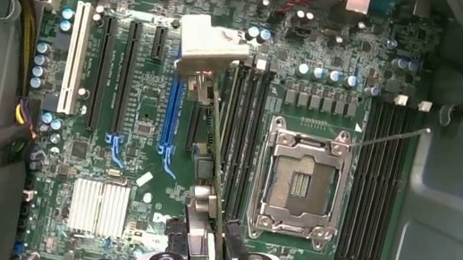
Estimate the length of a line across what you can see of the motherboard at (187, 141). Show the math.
Actual span ≈ 26.1 cm
Endpoints: (38, 125), (360, 161)
Span in pixels = sqrt((360 - 38)^2 + (161 - 125)^2) = 324 px
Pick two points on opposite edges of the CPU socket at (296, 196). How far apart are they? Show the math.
Actual span ≈ 8.3 cm
Endpoints: (289, 234), (309, 135)
Span in pixels = sqrt((309 - 289)^2 + (234 - 135)^2) = 101 px
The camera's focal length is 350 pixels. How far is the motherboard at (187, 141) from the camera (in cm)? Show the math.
Distance = focal length * actual span / span in pixels = 350 * 26.1 / 324 = 28.2 cm
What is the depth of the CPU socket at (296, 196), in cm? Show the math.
Distance = focal length * actual span / span in pixels = 350 * 8.3 / 101 = 28.8 cm
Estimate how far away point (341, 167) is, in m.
0.288
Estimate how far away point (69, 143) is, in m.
0.281
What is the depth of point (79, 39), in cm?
26.4
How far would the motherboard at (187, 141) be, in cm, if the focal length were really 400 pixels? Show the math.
Distance = focal length * actual span / span in pixels = 400 * 26.1 / 324 = 32.2 cm
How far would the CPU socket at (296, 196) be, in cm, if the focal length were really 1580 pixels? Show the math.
Distance = focal length * actual span / span in pixels = 1580 * 8.3 / 101 = 129.8 cm
